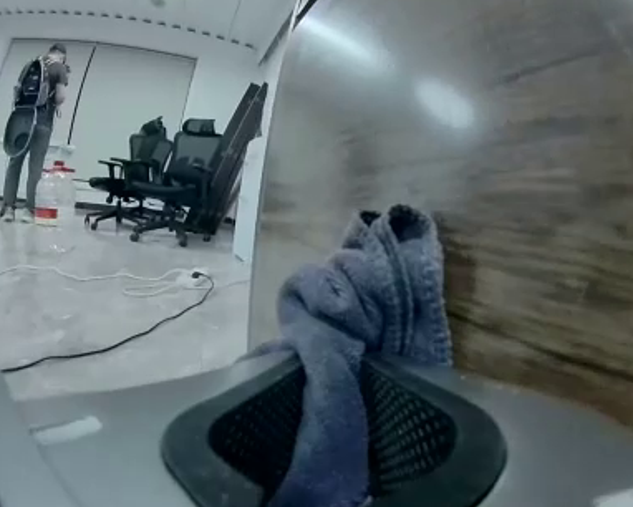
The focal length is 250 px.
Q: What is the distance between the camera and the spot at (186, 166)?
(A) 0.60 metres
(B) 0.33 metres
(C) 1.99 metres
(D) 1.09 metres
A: C
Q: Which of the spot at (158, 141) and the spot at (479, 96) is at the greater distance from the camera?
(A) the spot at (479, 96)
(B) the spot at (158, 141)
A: B
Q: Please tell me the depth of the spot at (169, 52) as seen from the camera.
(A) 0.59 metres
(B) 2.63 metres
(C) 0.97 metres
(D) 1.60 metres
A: B
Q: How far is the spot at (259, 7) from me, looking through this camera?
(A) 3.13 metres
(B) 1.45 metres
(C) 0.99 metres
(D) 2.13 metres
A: D
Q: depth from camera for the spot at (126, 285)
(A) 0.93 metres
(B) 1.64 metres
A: A
